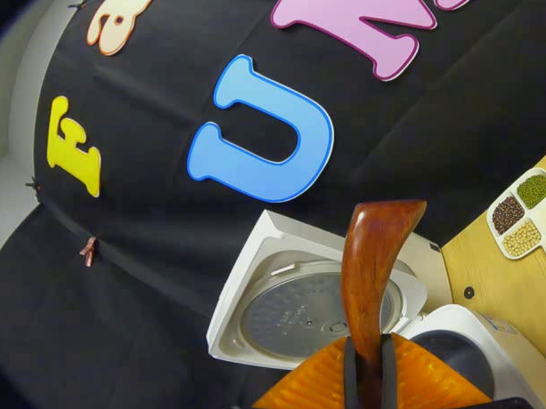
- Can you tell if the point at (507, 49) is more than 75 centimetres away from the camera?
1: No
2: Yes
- 1
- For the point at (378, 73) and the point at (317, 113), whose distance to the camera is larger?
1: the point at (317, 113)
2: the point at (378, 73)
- 1
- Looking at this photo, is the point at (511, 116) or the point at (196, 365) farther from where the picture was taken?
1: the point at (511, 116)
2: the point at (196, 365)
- 2
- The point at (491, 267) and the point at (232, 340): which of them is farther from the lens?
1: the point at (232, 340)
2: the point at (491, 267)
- 2
